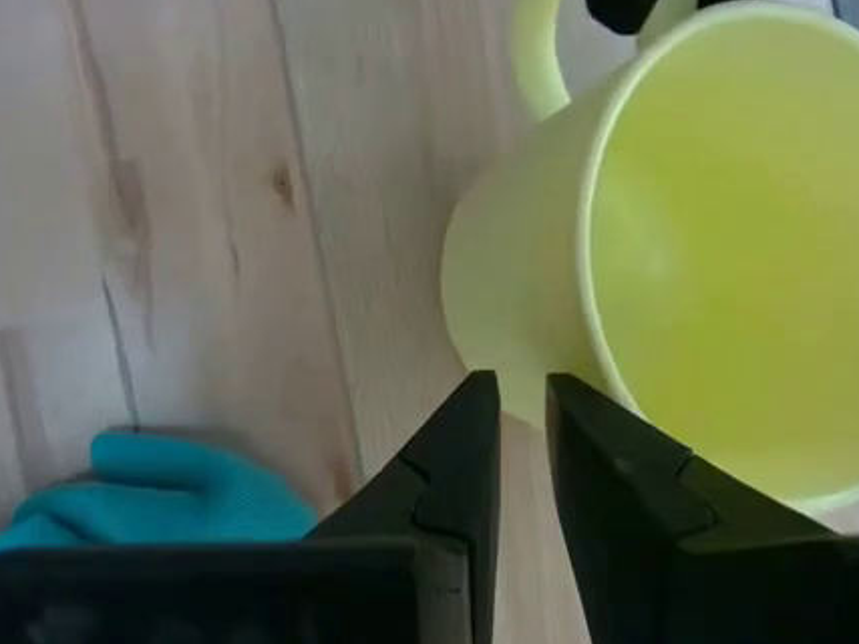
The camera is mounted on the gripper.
Suppose someone pokes the teal cloth seen at 178,492 so it slides left in the picture; does it go toward the centre or away from the centre of the frame?
Answer:
Away from the centre.
Would cropping away the left half of this picture keep the part of the teal cloth seen at 178,492 in view?
Answer:
No.
